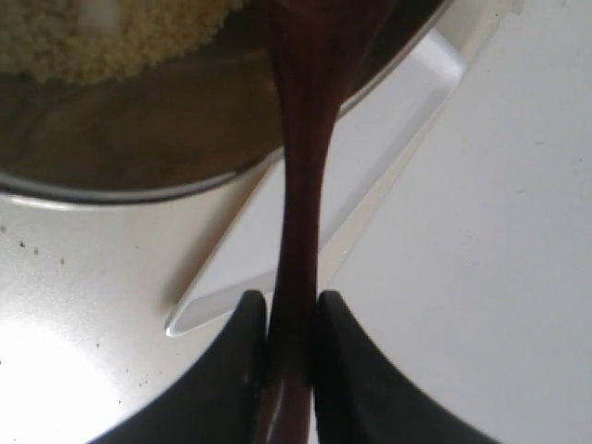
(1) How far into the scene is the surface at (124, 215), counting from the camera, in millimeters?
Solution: 202 millimeters from the camera.
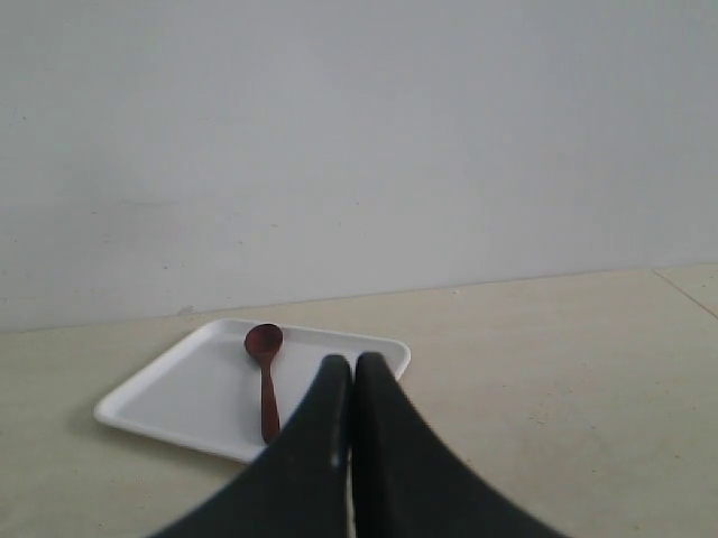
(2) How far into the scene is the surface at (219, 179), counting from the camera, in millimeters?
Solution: 652 millimeters from the camera.
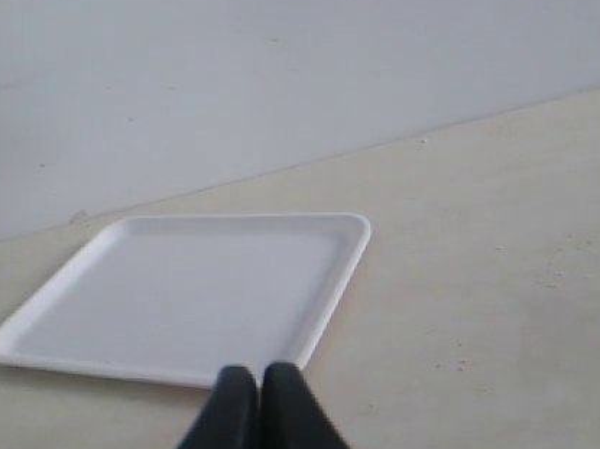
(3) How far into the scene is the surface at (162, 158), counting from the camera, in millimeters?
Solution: 679 millimeters from the camera.
